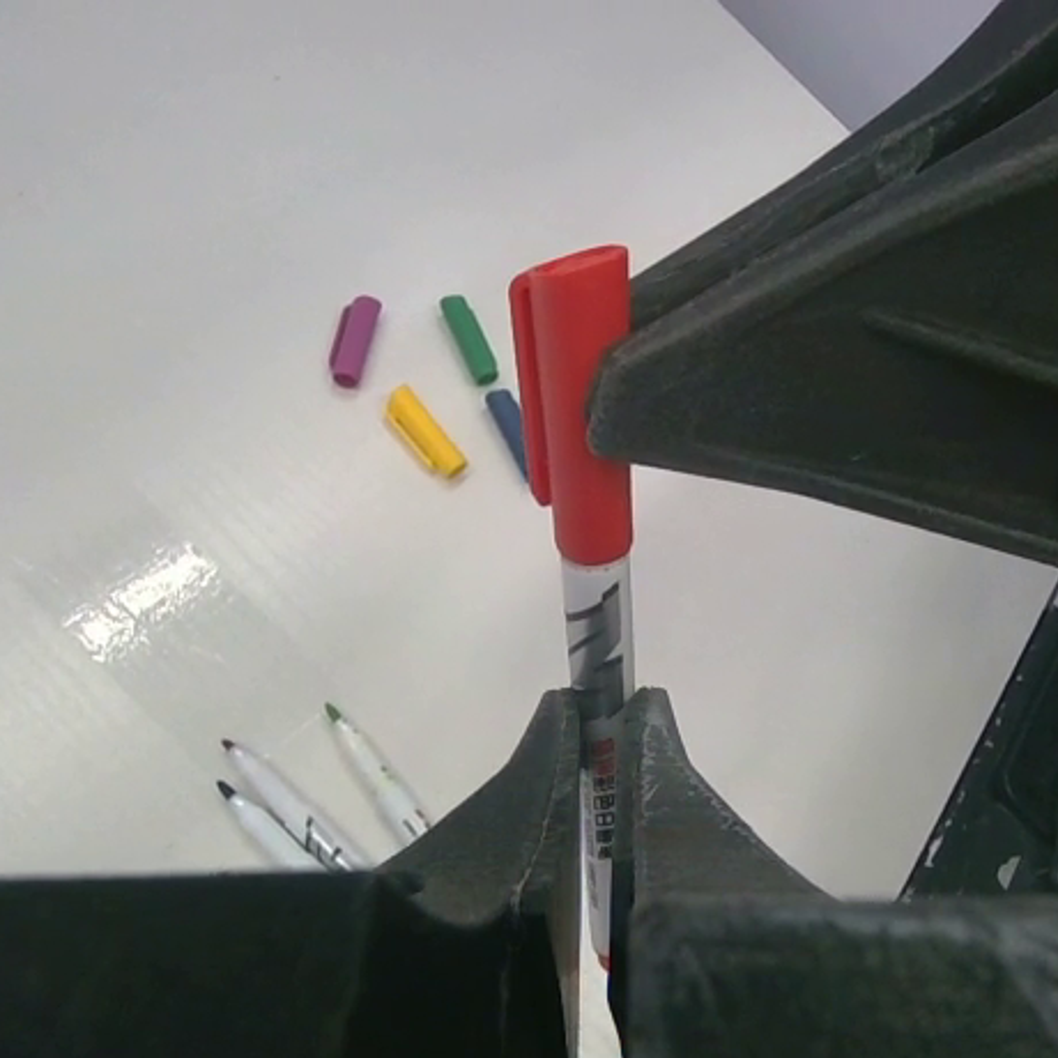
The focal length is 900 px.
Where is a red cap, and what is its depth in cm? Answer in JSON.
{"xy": [569, 300], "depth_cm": 10.5}
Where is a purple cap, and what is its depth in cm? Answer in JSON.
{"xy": [359, 316], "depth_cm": 36.8}
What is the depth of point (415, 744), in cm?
31.1
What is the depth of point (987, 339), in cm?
11.3
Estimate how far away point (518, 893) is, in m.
0.071
